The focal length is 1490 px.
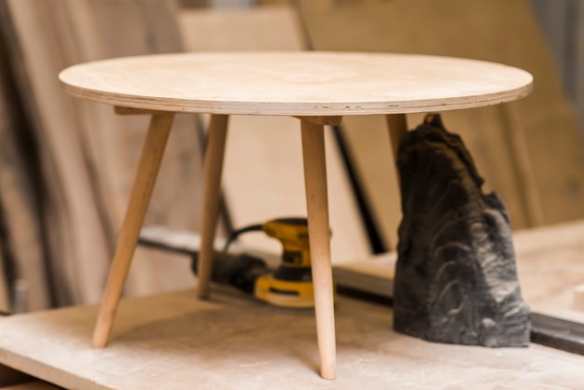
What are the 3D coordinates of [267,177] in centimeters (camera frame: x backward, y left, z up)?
(-520, 9, 6)

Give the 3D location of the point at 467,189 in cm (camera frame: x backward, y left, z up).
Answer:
(-286, -34, 1)

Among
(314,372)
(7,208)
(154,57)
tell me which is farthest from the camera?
(7,208)

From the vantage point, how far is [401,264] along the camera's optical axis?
118 inches

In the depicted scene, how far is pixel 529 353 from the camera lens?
113 inches

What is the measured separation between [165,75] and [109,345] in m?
0.55

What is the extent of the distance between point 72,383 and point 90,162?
212 centimetres

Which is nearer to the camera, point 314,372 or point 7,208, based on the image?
point 314,372

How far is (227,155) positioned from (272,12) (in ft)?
2.20

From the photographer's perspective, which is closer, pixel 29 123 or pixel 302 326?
pixel 302 326

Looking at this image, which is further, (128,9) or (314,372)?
(128,9)

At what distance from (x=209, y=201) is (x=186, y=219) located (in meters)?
1.75

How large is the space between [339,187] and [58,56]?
1.22 meters

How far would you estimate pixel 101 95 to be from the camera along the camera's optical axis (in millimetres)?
2455

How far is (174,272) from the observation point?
5.04m

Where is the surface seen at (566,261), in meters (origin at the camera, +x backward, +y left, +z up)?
(-3.77, -0.70, -0.17)

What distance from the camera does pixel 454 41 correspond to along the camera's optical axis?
5.78 meters

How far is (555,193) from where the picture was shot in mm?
6004

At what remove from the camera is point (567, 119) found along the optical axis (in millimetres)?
6043

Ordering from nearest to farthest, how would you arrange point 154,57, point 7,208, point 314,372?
point 314,372 → point 154,57 → point 7,208

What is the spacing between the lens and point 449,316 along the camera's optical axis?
293 cm

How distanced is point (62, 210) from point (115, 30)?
1.99ft

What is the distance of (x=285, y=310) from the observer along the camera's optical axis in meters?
3.29
